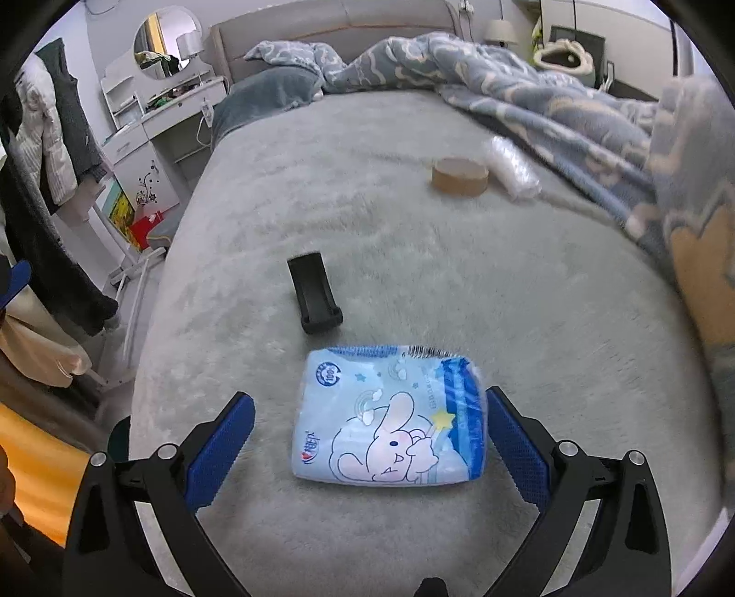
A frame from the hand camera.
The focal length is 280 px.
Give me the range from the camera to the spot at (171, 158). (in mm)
1199 mm, roughly.
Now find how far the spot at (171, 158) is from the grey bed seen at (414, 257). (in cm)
The distance is about 179.4 cm.
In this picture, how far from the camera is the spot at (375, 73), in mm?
Close to 654 mm.
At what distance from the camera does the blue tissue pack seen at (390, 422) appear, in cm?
The camera is 10.1 cm from the blue tissue pack seen at (390, 422).
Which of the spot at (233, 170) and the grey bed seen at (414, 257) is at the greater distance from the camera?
My answer is the spot at (233, 170).
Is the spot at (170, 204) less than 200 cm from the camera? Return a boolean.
True
